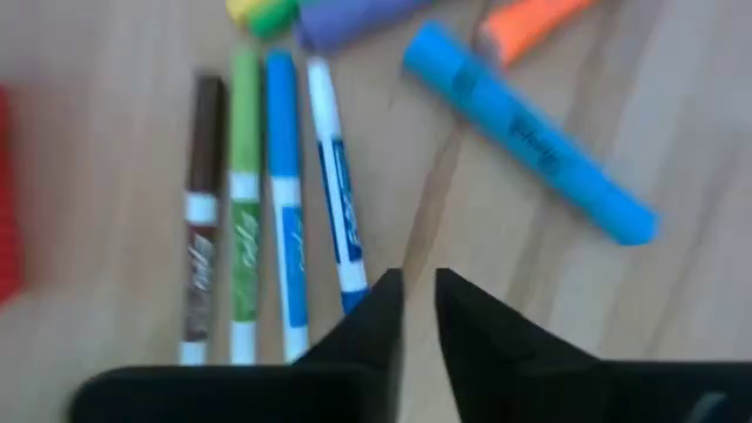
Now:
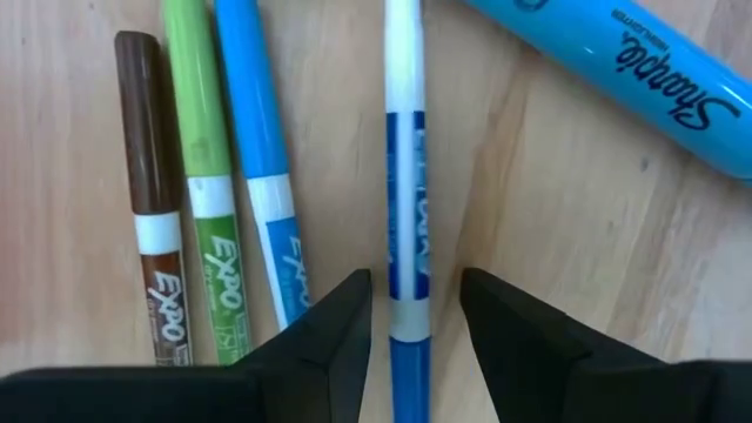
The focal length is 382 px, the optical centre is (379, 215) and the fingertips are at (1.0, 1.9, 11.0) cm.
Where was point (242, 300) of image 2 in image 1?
[256, 262]
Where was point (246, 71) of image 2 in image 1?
[283, 110]
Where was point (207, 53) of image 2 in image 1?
[255, 92]
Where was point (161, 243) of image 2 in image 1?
[204, 215]
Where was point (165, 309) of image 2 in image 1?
[199, 265]
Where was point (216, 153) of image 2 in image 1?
[253, 155]
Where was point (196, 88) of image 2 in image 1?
[246, 113]
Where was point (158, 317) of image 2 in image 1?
[192, 270]
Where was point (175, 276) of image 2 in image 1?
[209, 241]
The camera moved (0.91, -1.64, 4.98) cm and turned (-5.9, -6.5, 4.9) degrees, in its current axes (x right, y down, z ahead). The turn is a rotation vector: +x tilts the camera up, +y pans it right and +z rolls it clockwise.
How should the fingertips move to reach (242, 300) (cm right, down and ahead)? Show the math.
Match in image 1: (256, 262)
Lens distortion: small
Without the rotation = (256, 262) rotated by (5.9, 6.5, -4.9) degrees = (306, 230)
Shift in y = 230 - 300 = -70 px
Pixels from centre = 230 - 215 = 15 px
Depth = (focal length * move down - pixels from centre * move ahead) / shift = (382 * (-1.64) - 15 * 4.98) / (-70) = (-626.48 - 74.7) / (-70) = -701.18 / (-70) = 10.0 cm
Right of the camera = (x - centre x) * depth / focal length = (242 - 379) * 10.0 / 382 = -3.6 cm
Down from the camera = (y - centre y) * depth / focal length = (300 - 215) * 10.0 / 382 = 2.2 cm
Offset = (right, down, depth) - fingertips = (-3.6, 2.2, 10.0) - (1.0, 1.9, 11.0) = (-4.6, 0.3, -1.0) cm
Would closing now pinch that exact spot? maybe
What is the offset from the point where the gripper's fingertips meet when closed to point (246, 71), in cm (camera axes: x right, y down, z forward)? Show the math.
Match in image 1: (283, 110)
Lens distortion: small
Without the rotation = (283, 110) rotated by (5.9, 6.5, -4.9) degrees = (315, 76)
Shift in x = 315 - 246 = 69 px
Pixels from centre = 315 - 379 = -64 px
Depth = (focal length * move right - pixels from centre * move ahead) / shift = (382 * 0.91 - (-64) * 4.98) / 69 = (347.62 - (-318.72)) / 69 = 666.34 / 69 = 9.7 cm
Right of the camera = (x - centre x) * depth / focal length = (246 - 379) * 9.7 / 382 = -3.4 cm
Down from the camera = (y - centre y) * depth / focal length = (71 - 215) * 9.7 / 382 = -3.7 cm
Offset = (right, down, depth) - fingertips = (-3.4, -3.7, 9.7) - (1.0, 1.9, 11.0) = (-4.4, -5.6, -1.3) cm
Would closing now pinch that exact spot? no
